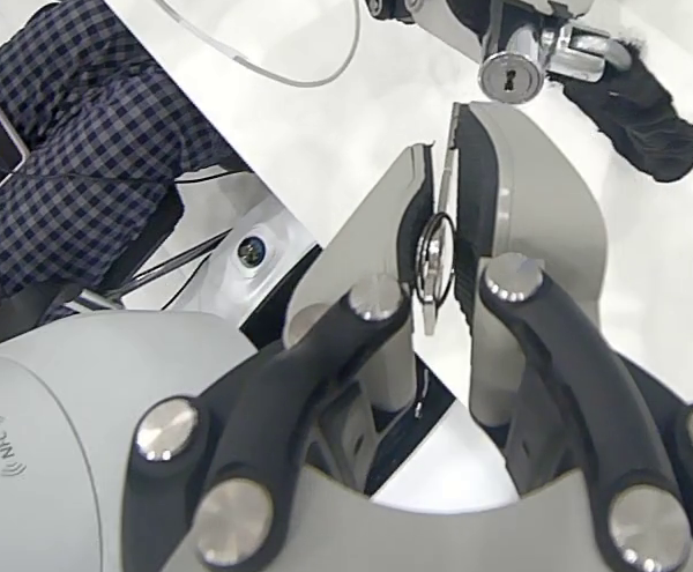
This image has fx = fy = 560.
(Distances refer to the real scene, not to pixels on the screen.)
spatial distance point (239,22) to point (300,400) = 0.520 metres
shallower of point (530,268) and point (330,205) = point (530,268)
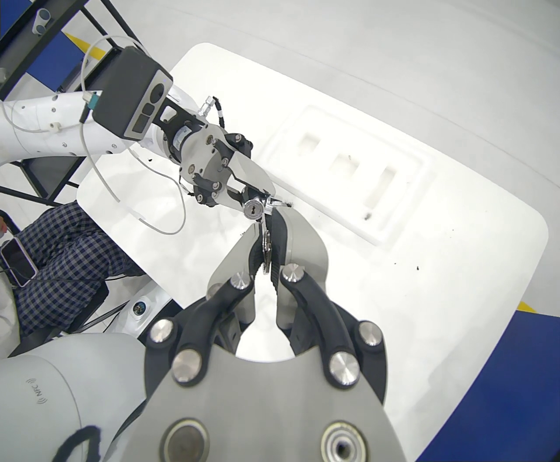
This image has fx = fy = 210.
spatial distance the silver key at (264,249) to the white foam tray at (281,145) = 0.395 metres
shallower of the silver key at (264,249) and point (110,396) = the silver key at (264,249)
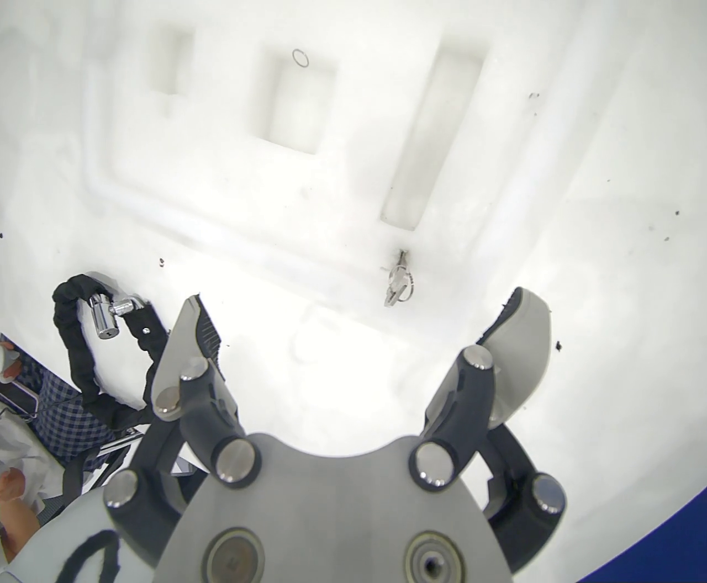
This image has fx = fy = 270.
spatial distance point (475,260) to the foam tray at (221,182) = 0.171 metres
shallower of point (500,417) and the foam tray at (221,182) = point (500,417)
